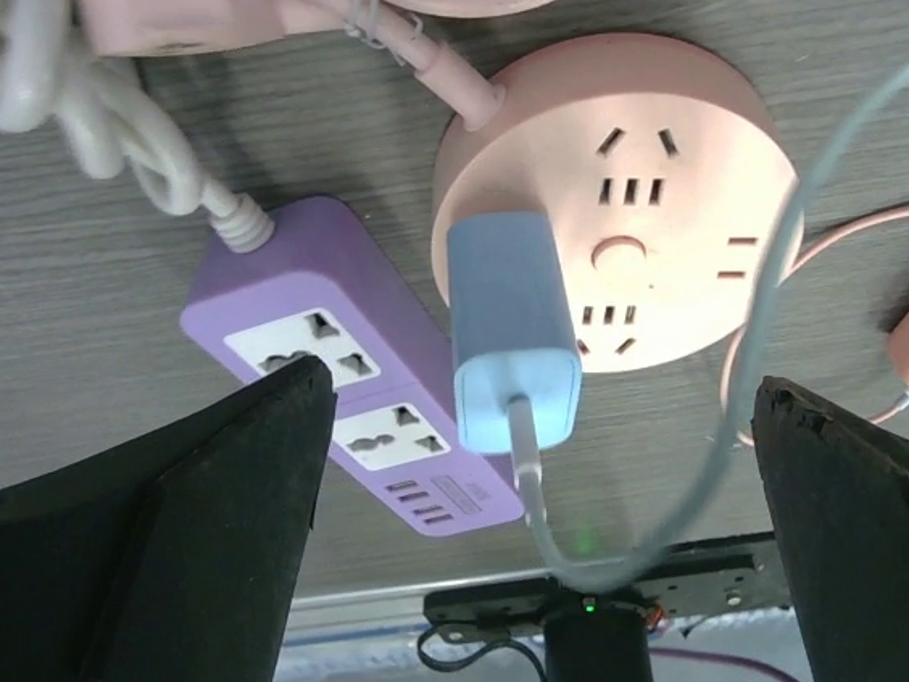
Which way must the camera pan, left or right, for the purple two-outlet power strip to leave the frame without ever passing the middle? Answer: right
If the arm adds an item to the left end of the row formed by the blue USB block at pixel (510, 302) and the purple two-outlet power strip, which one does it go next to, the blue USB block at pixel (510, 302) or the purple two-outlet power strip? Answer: the purple two-outlet power strip
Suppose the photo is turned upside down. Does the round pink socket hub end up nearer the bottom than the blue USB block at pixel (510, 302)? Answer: yes
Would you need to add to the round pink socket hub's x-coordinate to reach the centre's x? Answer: no
